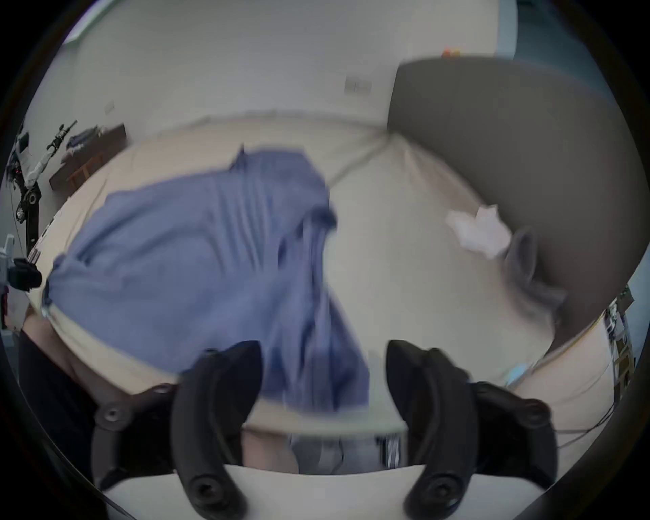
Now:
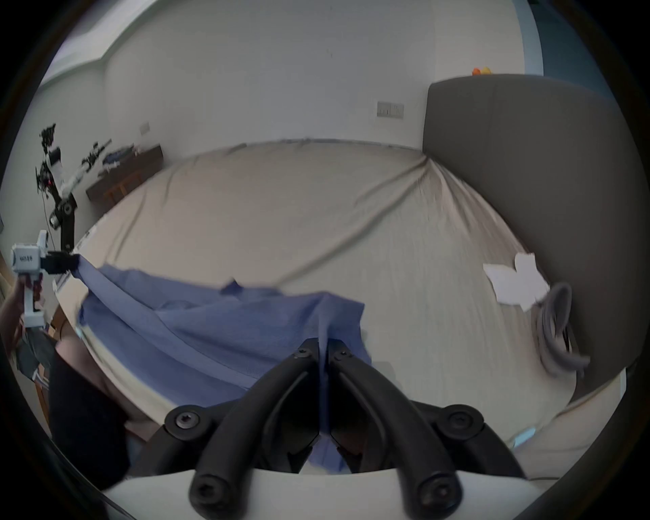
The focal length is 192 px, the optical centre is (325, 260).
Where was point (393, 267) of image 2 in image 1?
[359, 212]
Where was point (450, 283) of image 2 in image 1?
[416, 228]
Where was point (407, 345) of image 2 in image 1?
[380, 278]
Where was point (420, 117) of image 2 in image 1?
[387, 94]
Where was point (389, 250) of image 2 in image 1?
[355, 199]
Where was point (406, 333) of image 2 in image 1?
[378, 267]
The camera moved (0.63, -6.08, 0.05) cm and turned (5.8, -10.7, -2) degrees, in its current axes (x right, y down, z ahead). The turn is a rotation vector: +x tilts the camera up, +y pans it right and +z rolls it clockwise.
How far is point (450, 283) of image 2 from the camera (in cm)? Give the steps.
Match in image 1: (416, 228)
Lens distortion: too large to triangulate
Depth by eye: about 28.7 cm
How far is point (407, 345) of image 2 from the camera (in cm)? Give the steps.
Match in image 1: (380, 278)
Lens distortion: too large to triangulate
Depth by eye: about 22.3 cm
